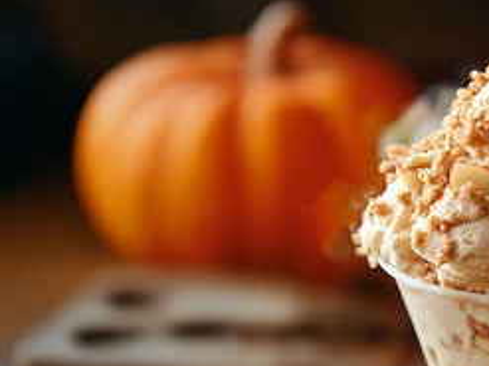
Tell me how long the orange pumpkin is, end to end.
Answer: 16.4 centimeters
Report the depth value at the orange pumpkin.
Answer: 103.8 centimeters
